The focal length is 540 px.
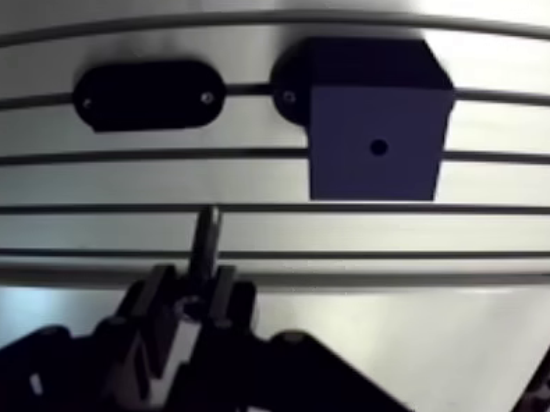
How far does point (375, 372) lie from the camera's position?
525 millimetres

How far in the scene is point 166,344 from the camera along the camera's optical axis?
0.517ft

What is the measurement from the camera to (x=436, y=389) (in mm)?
542

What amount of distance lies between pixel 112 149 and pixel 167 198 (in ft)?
0.190

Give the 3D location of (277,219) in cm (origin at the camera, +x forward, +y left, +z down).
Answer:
(41.3, -0.2, 1.0)

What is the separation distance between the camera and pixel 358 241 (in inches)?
16.70

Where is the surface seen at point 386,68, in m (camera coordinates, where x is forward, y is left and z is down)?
(0.282, -0.060, -0.075)

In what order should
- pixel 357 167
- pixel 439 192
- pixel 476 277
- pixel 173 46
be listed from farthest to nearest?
pixel 476 277 > pixel 439 192 > pixel 173 46 > pixel 357 167

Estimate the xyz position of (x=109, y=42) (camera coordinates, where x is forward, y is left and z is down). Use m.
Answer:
(0.325, 0.108, -0.107)

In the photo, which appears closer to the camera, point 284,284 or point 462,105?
point 462,105

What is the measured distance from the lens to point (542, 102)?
1.118 feet

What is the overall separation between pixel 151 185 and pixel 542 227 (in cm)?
31.9

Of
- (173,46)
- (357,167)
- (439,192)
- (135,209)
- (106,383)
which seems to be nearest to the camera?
(106,383)

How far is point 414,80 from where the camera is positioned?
271 mm

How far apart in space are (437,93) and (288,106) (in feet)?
0.352

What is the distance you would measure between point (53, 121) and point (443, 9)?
0.277 meters

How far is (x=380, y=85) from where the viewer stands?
10.47 inches

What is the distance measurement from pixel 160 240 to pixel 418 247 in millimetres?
211

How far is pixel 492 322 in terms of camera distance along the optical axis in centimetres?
46.8

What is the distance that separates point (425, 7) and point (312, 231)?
0.195m

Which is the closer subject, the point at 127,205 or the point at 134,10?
the point at 134,10

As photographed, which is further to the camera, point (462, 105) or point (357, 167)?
point (462, 105)

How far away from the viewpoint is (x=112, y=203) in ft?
1.343
